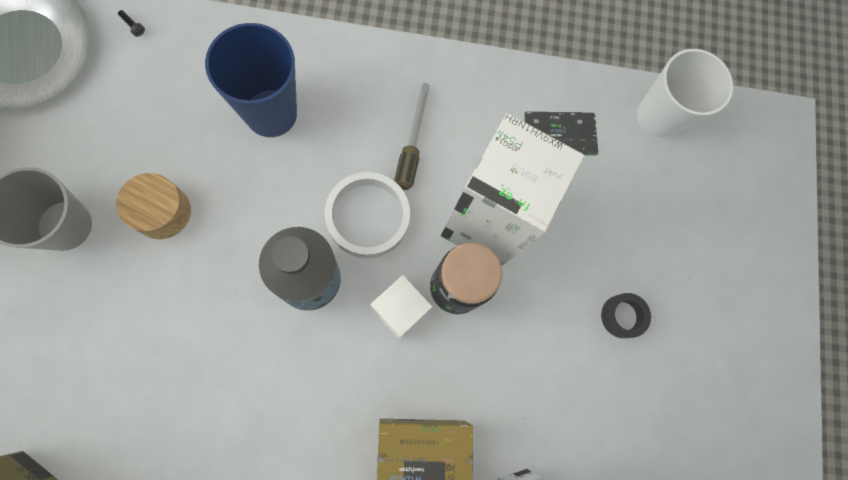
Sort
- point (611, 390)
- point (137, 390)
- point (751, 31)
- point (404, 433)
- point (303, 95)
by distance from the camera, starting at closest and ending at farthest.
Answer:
1. point (404, 433)
2. point (137, 390)
3. point (611, 390)
4. point (303, 95)
5. point (751, 31)

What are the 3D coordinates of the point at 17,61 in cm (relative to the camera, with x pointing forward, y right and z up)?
(64.9, -45.1, 19.8)

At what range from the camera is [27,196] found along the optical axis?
58.8 cm

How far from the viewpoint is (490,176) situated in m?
0.48

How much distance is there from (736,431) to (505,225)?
0.37 m

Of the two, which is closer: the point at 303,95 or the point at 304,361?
the point at 304,361

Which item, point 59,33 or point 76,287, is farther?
point 59,33

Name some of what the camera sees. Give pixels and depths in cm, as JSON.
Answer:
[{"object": "cup", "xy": [690, 88], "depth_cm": 67.3}]

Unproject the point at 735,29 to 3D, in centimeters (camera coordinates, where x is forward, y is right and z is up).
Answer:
(155.1, 82.6, 55.8)

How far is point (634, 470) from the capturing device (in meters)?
0.62

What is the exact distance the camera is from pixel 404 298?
590 mm

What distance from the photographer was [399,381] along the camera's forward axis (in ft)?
2.02

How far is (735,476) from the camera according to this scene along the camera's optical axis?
0.62m

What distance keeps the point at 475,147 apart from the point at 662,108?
207mm

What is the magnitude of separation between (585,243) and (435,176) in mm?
187

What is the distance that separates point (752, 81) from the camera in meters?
1.52

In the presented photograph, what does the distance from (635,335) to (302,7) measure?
1201 mm

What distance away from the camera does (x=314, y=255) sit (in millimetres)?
512
